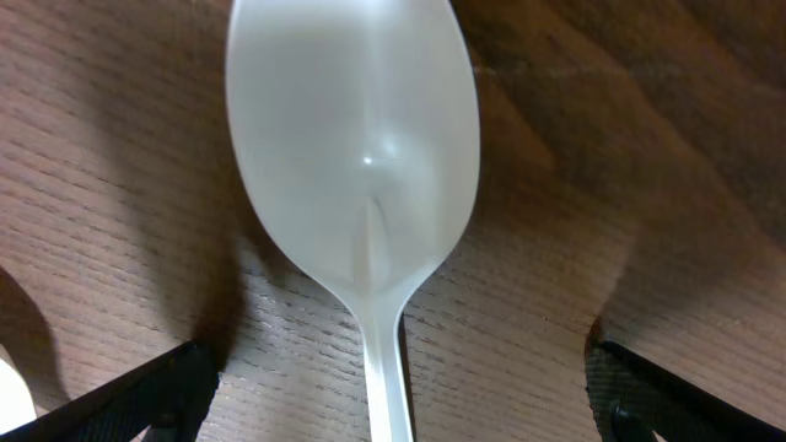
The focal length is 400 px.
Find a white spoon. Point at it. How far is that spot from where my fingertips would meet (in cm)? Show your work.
Where the fingertips would meet: at (392, 362), depth ≈ 9.5 cm
White spoon: at (350, 86), depth ≈ 6.2 cm
Forward = object depth - fingertip depth = 6.2 - 9.5 = -3.3 cm
Right of the fingertips ≈ -0.6 cm
Down from the fingertips ≈ -5.5 cm
Distance = √(forward² + right² + down²) = √((-3.3)² + (-0.6)² + (-5.5)²) = 6.4 cm
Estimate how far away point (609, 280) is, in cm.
8.8
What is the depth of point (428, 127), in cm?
6.5
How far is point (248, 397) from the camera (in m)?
0.102
